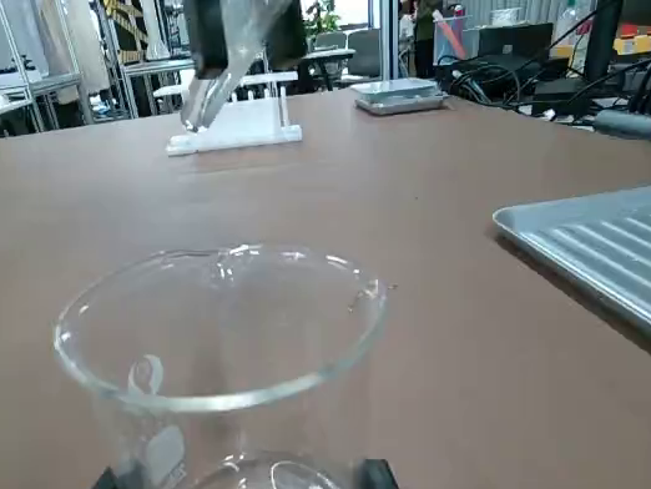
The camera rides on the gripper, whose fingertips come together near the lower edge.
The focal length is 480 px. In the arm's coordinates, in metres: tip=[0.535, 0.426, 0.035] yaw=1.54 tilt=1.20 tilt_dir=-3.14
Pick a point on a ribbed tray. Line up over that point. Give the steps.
Ribbed tray: at (611, 242)
Where the gripper would land: (253, 470)
Offset right in the image ~ 0.241 m
Offset up in the image ~ 0.204 m
Image right, in the arm's axes = (cos(yaw), sin(yaw)) = (cos(1.54), sin(1.54)) = (0.031, 1.000)
Image up, in the arm's axes = (-sin(yaw), cos(yaw)) = (-1.000, 0.031)
Move = offset right * image right + offset up * image up = 0.241 * (0.031, 1.000) + 0.204 * (-1.000, 0.031) = (-0.197, 0.247) m
New position = tip + move = (0.535, 0.426) + (-0.197, 0.247) = (0.338, 0.673) m
Length of the move = sqrt((-0.197)**2 + 0.247**2) = 0.316 m
Lined up to begin with (within 0.02 m)? 0.316 >= 0.02, so no
